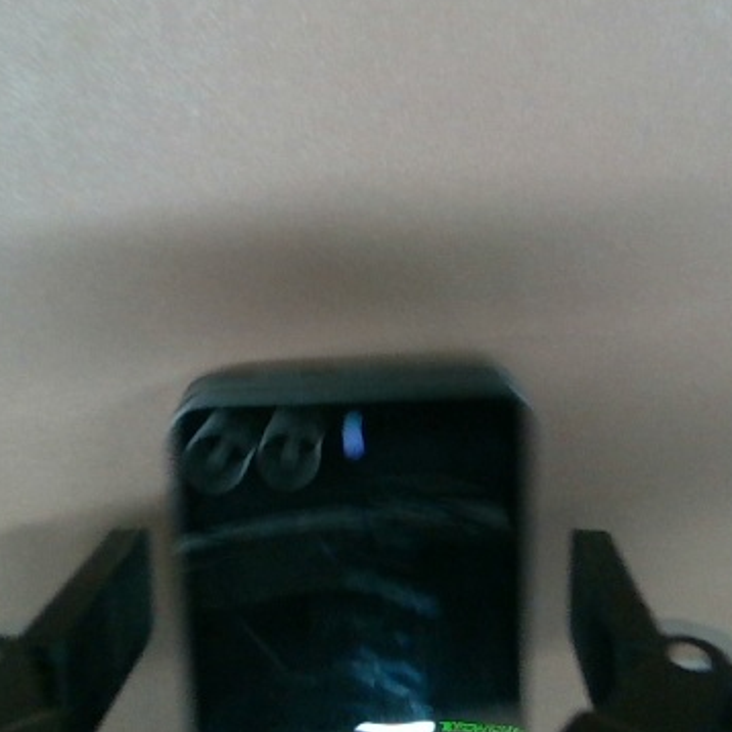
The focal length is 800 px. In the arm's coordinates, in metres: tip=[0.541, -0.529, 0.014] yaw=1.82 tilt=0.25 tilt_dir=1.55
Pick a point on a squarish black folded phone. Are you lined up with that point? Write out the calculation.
Squarish black folded phone: pixel (350, 575)
Spot straight below the gripper: (359, 555)
Gap right in the image: about -0.002 m
Gap up in the image: about 0.000 m
Image right, in the arm's axes = (cos(yaw), sin(yaw)) = (cos(1.82), sin(1.82)) = (-0.247, 0.969)
Image up, in the arm's axes = (-sin(yaw), cos(yaw)) = (-0.969, -0.247)
Move = gap right * image right + gap up * image up = -0.002 * (-0.247, 0.969) + 0.000 * (-0.969, -0.247) = (0.000, -0.002) m
New position = tip + move = (0.541, -0.529) + (0.000, -0.002) = (0.541, -0.531) m
Length of the move = sqrt(0.000^2 + (-0.002)^2) = 0.002 m
Lined up (within 0.02 m)? 0.002 < 0.02, so yes
